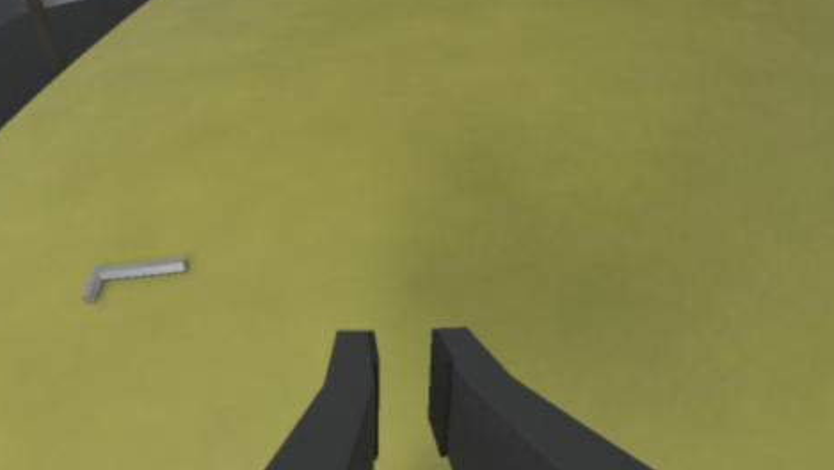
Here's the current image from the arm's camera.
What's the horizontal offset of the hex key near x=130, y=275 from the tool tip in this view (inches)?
Left: 4.6 in

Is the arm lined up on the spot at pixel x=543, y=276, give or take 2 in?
Nope

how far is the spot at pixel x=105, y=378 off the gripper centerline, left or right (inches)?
Left: 4.5 in

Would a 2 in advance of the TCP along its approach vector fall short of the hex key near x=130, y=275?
Yep

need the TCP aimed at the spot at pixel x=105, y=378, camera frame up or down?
Down

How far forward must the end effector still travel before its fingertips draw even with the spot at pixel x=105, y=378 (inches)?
3.3 in

